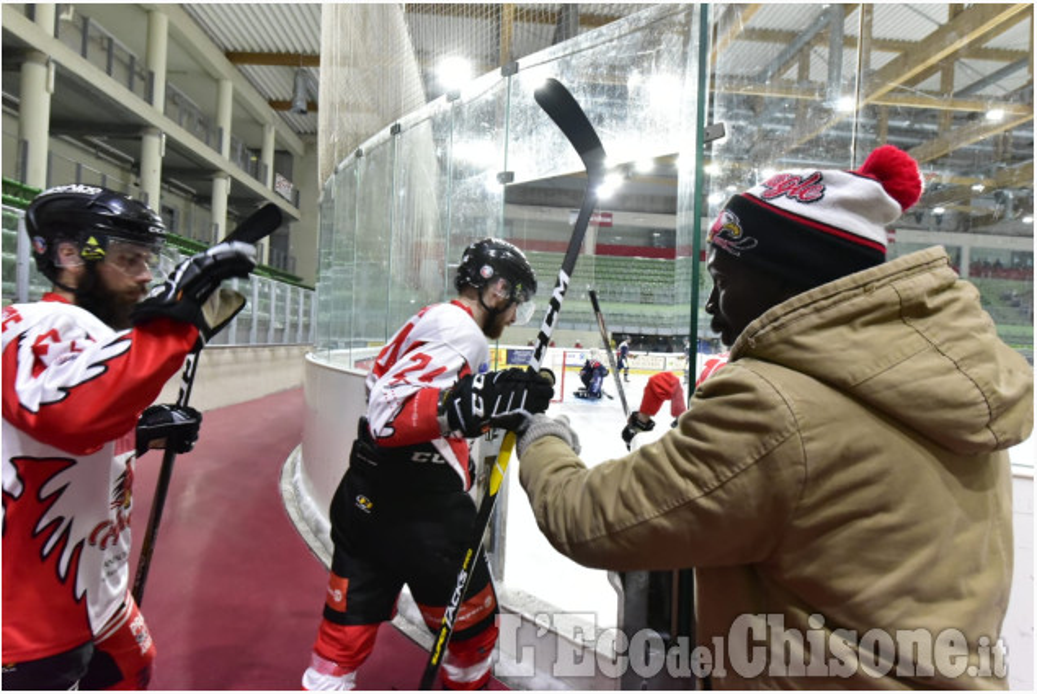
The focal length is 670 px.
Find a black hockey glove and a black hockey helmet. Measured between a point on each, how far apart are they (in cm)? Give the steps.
Black hockey glove: pixel (201, 289), depth ~ 116.5 cm
Black hockey helmet: pixel (89, 222), depth ~ 134.5 cm
Gap in the image plane ~ 34.3 cm
Depth gap = 134.5 - 116.5 = 18.0 cm
Total distance = sqrt(gap in the image plane**2 + depth gap**2) = sqrt(34.3**2 + 18.0**2) = 38.7 cm
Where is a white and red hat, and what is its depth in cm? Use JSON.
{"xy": [820, 217], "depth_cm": 90.9}
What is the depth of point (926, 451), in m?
0.838
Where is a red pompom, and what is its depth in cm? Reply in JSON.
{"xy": [894, 173], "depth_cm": 97.8}
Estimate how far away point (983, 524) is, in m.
0.873
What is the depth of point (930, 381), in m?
0.802
